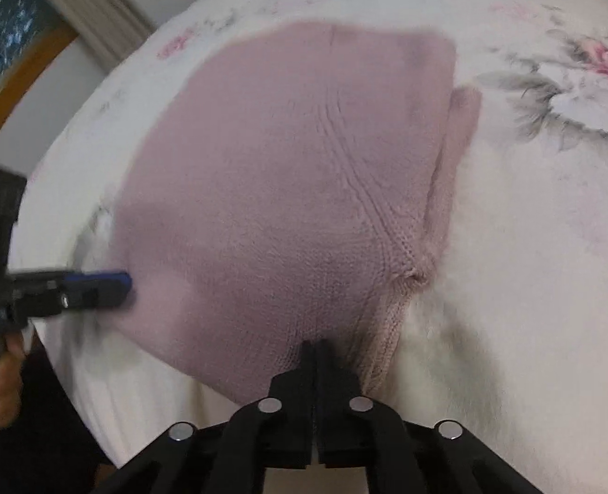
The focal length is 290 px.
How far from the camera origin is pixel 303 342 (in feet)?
0.376

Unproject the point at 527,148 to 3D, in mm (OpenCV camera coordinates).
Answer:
(143, -69, 136)

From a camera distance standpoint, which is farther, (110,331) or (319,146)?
(110,331)

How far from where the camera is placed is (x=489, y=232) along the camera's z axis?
4.93 inches

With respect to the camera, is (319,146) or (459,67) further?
(459,67)

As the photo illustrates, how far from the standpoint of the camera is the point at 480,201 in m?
0.135

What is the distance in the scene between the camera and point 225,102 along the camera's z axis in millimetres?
183

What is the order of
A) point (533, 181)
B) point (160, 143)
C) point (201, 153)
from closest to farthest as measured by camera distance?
1. point (533, 181)
2. point (201, 153)
3. point (160, 143)

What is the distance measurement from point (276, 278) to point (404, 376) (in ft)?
0.247

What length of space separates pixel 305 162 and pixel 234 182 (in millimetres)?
43

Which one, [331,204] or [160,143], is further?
[160,143]

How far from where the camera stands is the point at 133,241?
18.7cm

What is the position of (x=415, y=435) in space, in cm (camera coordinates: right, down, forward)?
(2.9, 4.9, 5.9)

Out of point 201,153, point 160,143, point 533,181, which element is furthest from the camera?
point 160,143

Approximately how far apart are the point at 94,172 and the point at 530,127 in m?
0.517

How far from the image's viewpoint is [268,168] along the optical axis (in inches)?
6.02

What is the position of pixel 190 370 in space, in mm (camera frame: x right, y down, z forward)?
(-68, 71, 148)

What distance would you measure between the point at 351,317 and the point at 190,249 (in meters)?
0.099

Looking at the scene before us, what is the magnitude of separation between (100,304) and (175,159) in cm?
11.1

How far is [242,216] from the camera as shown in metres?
0.150

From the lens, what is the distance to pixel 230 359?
13.8cm

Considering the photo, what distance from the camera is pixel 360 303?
0.121 meters

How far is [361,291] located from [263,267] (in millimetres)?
49
